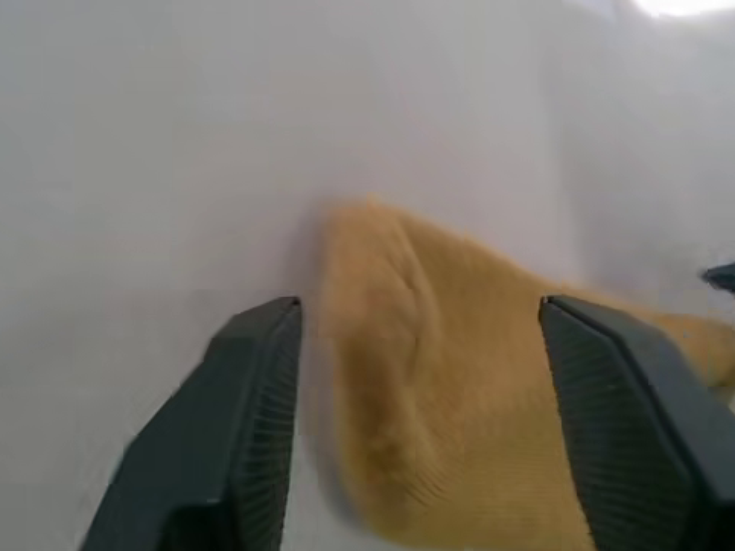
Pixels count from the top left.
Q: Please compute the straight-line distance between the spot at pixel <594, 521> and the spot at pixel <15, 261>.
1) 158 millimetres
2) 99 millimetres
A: 2
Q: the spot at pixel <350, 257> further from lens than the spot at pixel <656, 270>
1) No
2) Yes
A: 1
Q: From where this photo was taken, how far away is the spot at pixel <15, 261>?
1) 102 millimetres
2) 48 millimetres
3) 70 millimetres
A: 1
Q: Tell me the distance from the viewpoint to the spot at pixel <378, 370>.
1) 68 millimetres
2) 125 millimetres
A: 2
